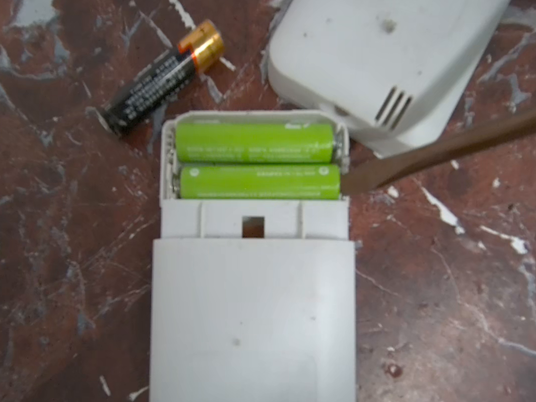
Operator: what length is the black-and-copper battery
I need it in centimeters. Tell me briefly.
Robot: Maybe 4.2 cm.
